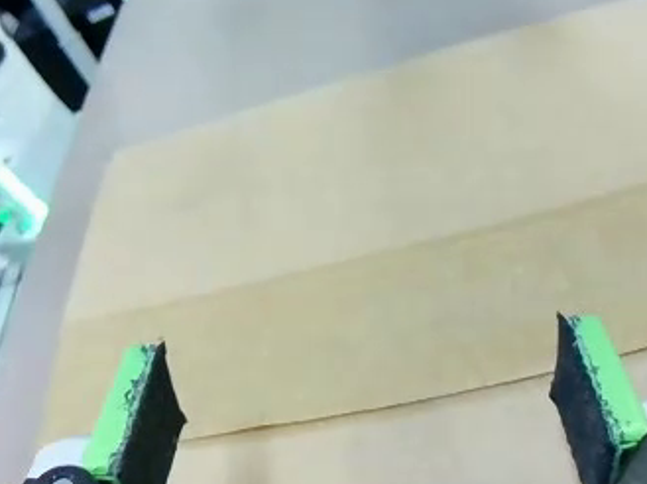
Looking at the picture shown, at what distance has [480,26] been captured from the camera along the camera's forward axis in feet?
1.43

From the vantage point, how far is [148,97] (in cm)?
49.1

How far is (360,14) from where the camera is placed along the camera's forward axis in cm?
48.3

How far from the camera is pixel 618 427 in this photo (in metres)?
0.10

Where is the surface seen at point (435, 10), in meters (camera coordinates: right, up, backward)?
(0.075, 0.154, -0.460)

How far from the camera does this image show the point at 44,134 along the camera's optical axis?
674 mm

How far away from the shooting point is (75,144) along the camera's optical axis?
0.48 m

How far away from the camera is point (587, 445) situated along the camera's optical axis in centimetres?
11.5

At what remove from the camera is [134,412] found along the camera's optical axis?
0.12m

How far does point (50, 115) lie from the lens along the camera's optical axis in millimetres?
682
